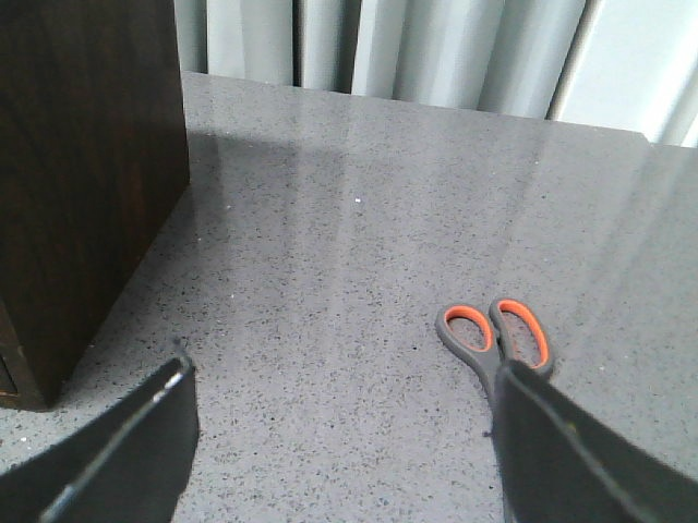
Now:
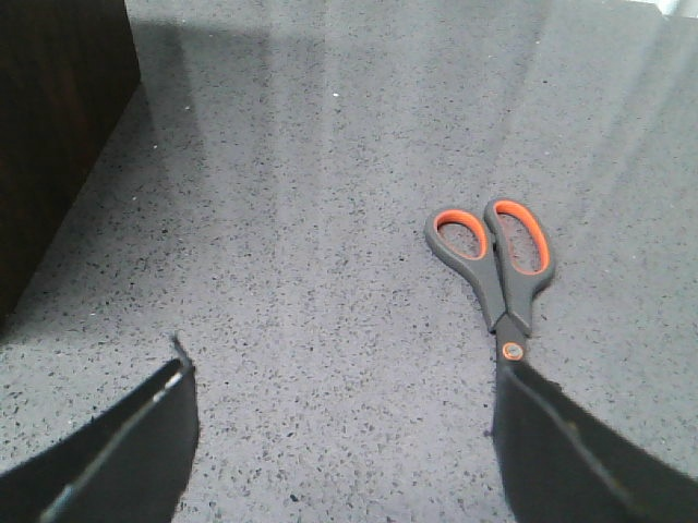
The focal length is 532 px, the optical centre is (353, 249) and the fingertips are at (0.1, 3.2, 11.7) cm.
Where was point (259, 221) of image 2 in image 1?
[287, 308]
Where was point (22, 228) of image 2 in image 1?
[86, 305]
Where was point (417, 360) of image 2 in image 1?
[428, 441]
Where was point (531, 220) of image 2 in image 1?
[531, 318]
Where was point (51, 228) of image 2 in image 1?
[107, 306]
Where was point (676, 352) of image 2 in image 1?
[667, 446]
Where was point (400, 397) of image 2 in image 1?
[413, 475]
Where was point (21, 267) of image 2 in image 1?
[79, 337]
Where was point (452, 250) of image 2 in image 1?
[460, 342]
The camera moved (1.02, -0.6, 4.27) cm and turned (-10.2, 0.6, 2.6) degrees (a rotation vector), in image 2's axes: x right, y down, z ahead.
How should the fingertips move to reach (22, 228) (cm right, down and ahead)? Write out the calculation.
In image 1: (86, 305)
Lens distortion: small
With the camera's turn undone = (86, 305) rotated by (10.2, -0.6, -2.6) degrees = (81, 222)
Parallax in x = 81 - 22 = 59 px
Pixels from centre = 81 - 353 = -272 px
Depth = (focal length * move right - pixels from centre * move ahead) / parallax = (532 * 1.02 - (-272) * 4.27) / 59 = (542.64 - (-1161.44)) / 59 = 1704.08 / 59 = 28.9 cm
Right of the camera: about -17.8 cm
Down from the camera: about -1.2 cm
Offset = (right, down, depth) - fingertips = (-17.8, -1.2, 28.9) - (0.1, 3.2, 11.7) = (-17.9, -4.4, 17.2) cm
Would the fingertips close on that exact spot? no
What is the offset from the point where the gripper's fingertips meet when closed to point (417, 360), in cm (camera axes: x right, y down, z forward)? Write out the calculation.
In image 1: (428, 441)
Lens distortion: small
With the camera's turn undone = (428, 441) rotated by (10.2, -0.6, -2.6) degrees = (425, 336)
Parallax in y = 336 - 360 = -24 px
Pixels from centre = 336 - 249 = 87 px
Depth = (focal length * move down - pixels from centre * move ahead) / parallax = (532 * (-0.6) - 87 * 4.27) / (-24) = (-319.2 - 371.49) / (-24) = -690.69 / (-24) = 28.8 cm
Right of the camera = (x - centre x) * depth / focal length = (417 - 353) * 28.8 / 532 = 3.5 cm
Down from the camera = (y - centre y) * depth / focal length = (360 - 249) * 28.8 / 532 = 6.0 cm
Offset = (right, down, depth) - fingertips = (3.5, 6.0, 28.8) - (0.1, 3.2, 11.7) = (3.4, 2.8, 17.1) cm
Would the fingertips close on that exact spot? no
